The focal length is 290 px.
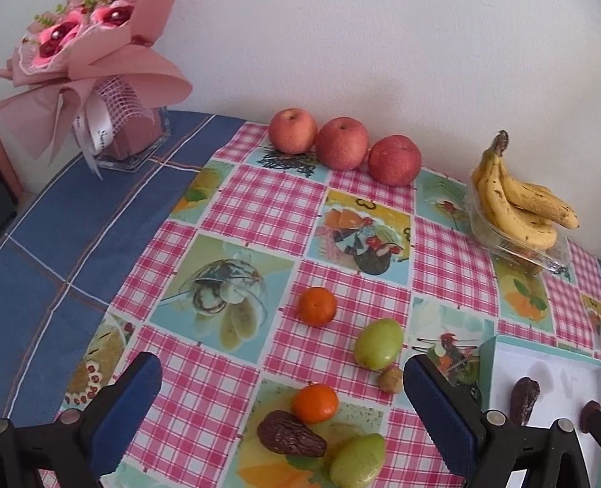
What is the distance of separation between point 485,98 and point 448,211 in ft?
0.631

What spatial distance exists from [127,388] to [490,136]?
1.693ft

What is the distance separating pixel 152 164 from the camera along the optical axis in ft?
1.273

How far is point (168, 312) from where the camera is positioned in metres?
0.254

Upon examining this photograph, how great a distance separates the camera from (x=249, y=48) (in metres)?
0.385

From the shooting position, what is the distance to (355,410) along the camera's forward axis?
219 mm

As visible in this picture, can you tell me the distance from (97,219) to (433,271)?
0.423 metres

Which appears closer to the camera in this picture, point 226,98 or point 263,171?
point 263,171

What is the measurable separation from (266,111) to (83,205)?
33.0 cm

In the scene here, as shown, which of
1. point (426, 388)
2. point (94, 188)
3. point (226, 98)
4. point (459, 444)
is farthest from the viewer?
point (226, 98)

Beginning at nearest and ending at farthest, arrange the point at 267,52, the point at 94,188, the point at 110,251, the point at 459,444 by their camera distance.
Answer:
the point at 459,444 → the point at 110,251 → the point at 94,188 → the point at 267,52

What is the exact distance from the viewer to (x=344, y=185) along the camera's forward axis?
0.392 meters

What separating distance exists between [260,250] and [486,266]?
292 mm

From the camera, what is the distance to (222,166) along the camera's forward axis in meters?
0.384

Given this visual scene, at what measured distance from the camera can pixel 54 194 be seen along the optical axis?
33.9cm

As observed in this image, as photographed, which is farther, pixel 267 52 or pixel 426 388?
pixel 267 52

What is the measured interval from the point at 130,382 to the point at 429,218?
38.7 cm

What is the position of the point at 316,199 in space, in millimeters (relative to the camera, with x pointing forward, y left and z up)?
(358, -20, 55)

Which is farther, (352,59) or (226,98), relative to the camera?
(226,98)

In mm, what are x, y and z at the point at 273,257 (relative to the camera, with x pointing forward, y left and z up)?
(304, 28, -14)

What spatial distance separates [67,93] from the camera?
0.776 feet

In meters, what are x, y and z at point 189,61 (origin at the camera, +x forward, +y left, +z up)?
(0.416, 0.188, 0.330)

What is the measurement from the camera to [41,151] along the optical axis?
0.258 m
